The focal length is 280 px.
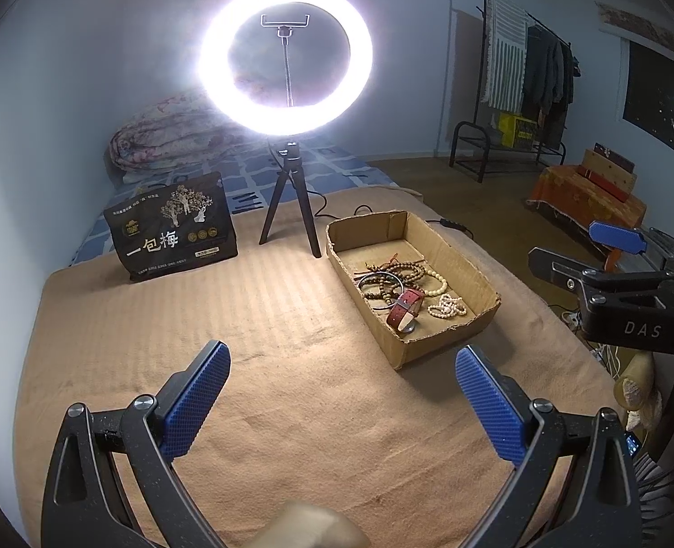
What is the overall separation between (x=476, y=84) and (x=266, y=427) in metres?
2.622

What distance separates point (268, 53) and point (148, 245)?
387 millimetres

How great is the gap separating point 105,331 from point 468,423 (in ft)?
1.807

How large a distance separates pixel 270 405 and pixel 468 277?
32.8 cm

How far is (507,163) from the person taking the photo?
2.074 meters

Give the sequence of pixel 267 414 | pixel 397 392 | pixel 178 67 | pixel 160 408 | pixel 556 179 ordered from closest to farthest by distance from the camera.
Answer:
pixel 160 408, pixel 267 414, pixel 397 392, pixel 178 67, pixel 556 179

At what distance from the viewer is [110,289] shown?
16.22 inches

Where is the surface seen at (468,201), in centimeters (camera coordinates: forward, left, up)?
(145.6, -77.0, 41.9)

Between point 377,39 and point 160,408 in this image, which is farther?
point 377,39

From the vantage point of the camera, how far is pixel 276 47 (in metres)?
0.308

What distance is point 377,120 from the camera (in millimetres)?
1734

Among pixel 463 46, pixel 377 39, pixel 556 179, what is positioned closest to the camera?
pixel 556 179

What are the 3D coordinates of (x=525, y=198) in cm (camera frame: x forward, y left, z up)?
(153.1, -128.4, 50.3)

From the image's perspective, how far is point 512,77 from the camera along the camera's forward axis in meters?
1.341

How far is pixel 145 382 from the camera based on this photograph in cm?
28.7

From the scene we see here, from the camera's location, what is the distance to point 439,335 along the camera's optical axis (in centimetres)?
29.0

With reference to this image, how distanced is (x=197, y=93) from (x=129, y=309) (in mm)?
925

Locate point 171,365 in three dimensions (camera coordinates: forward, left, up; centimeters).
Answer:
(31.3, 22.4, -12.5)

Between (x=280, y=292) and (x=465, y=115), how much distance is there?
2.341m

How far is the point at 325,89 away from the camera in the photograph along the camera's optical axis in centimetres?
36.6

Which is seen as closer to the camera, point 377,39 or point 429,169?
point 377,39

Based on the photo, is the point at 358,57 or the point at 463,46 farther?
the point at 463,46

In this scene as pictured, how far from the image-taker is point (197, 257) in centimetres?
46.4
